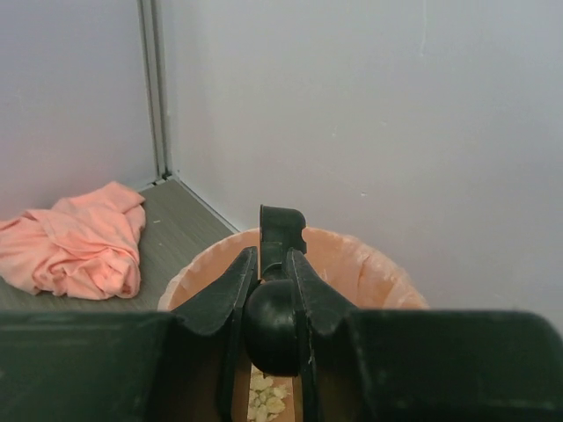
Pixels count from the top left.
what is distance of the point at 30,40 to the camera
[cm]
51.9 cm.
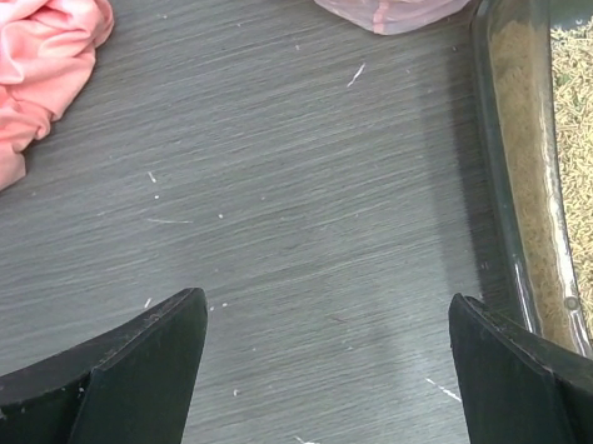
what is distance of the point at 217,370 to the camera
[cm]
36.9 cm.
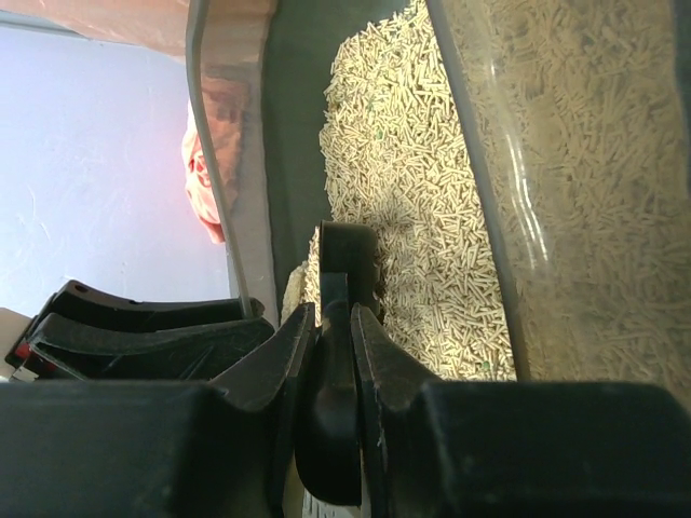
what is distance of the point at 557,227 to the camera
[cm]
14.6 cm.
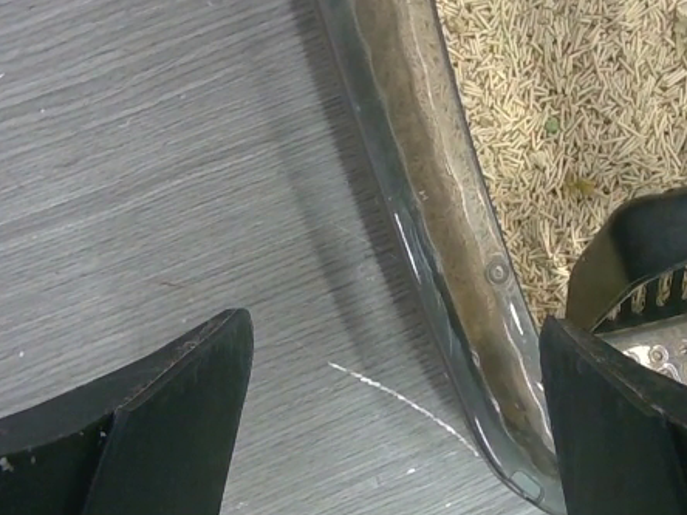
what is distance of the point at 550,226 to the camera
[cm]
25.4 cm.
